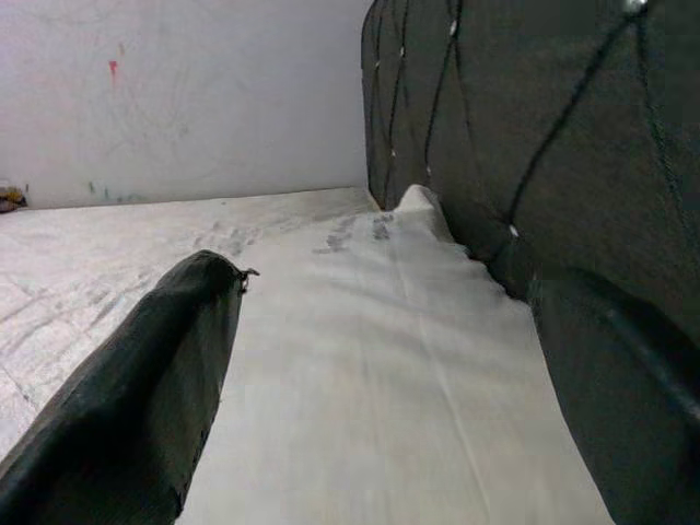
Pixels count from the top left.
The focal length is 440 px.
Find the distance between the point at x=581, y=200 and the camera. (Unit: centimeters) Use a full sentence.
The estimated depth of the point at x=581, y=200 from the camera is 28.4 centimeters.
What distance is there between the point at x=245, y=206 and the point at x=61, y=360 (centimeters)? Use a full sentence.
Between the point at x=245, y=206 and the point at x=61, y=360, the distance is 69.3 centimeters.
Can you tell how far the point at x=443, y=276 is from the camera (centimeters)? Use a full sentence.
As far as I can tell, the point at x=443, y=276 is 38.2 centimeters from the camera.
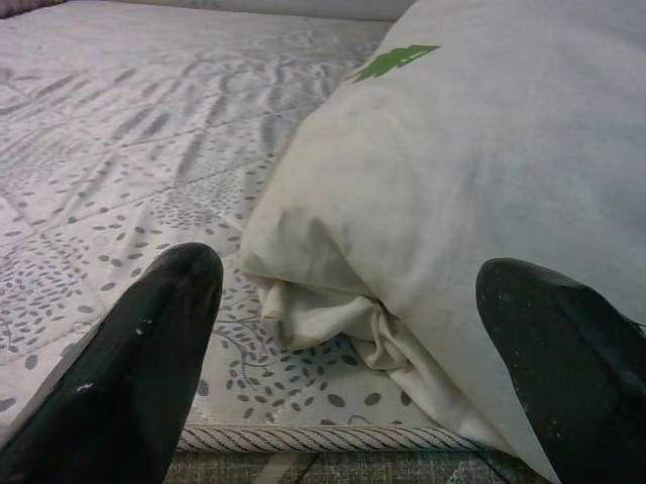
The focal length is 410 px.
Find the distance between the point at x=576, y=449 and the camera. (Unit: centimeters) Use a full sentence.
The estimated depth of the point at x=576, y=449 from the camera is 6.7 centimeters.
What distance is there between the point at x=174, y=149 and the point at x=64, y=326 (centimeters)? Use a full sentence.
Between the point at x=174, y=149 and the point at x=64, y=326, the distance is 22.6 centimeters.
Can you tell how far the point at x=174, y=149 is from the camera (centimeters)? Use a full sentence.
As far as I can tell, the point at x=174, y=149 is 39.6 centimeters from the camera.
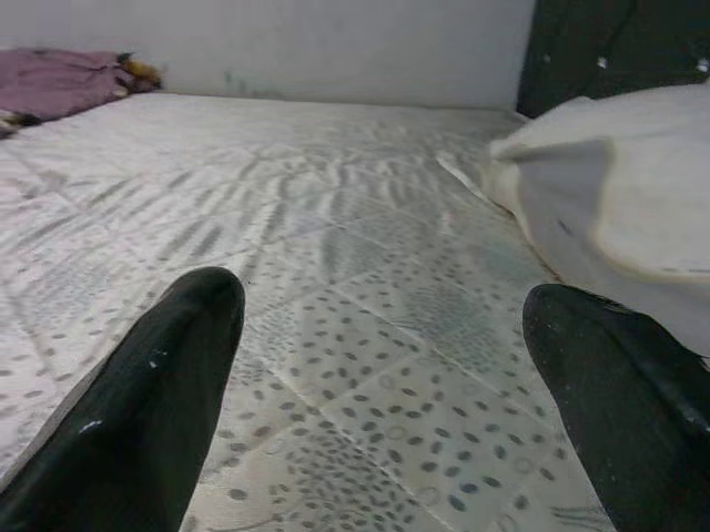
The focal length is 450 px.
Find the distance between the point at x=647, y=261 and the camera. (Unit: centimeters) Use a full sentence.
The estimated depth of the point at x=647, y=261 from the camera is 28.1 centimeters.
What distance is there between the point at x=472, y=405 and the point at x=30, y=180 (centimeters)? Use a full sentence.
Between the point at x=472, y=405 and the point at x=30, y=180, the distance is 60.2 centimeters.
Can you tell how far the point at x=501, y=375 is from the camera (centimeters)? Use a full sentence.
As far as I can tell, the point at x=501, y=375 is 29.3 centimeters from the camera.
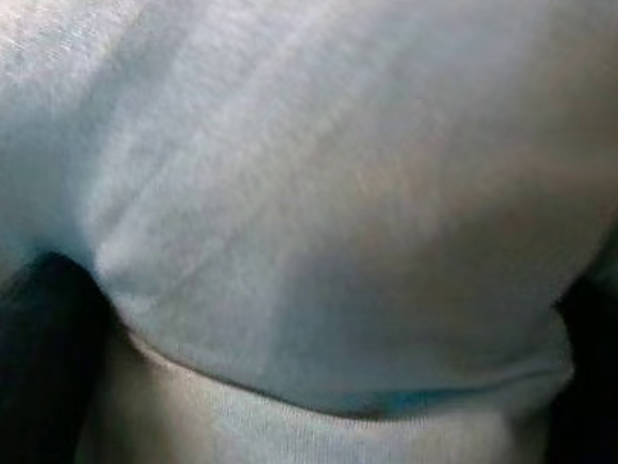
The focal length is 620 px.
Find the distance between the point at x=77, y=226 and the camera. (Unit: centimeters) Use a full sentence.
The estimated depth of the point at x=77, y=226 from the camera is 7.4 centimeters.
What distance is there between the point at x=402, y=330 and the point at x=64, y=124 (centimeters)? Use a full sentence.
Between the point at x=402, y=330 and the point at x=64, y=124, the distance is 4.2 centimeters.
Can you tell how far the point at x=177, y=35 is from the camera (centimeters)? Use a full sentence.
As far as I can tell, the point at x=177, y=35 is 6.1 centimeters from the camera.
